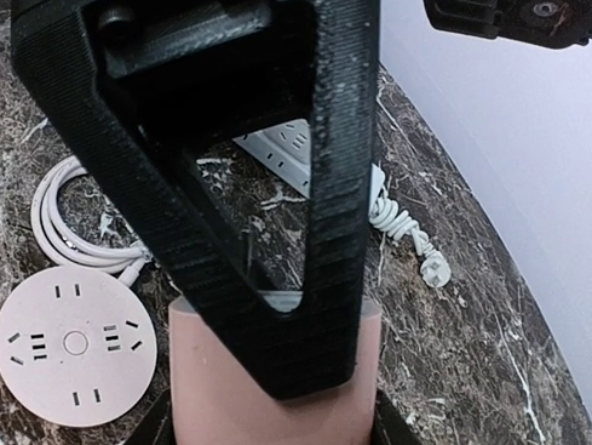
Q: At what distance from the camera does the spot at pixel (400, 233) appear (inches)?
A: 16.5 inches.
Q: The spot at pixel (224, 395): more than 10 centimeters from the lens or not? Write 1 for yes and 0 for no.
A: 0
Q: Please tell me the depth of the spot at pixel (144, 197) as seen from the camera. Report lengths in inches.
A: 2.4 inches.
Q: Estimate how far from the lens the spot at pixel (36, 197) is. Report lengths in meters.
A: 0.262 meters.
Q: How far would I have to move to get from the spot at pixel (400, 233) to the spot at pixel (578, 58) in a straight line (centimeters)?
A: 35.6 centimeters.
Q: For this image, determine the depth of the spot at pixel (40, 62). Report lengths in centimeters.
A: 5.3 centimeters.
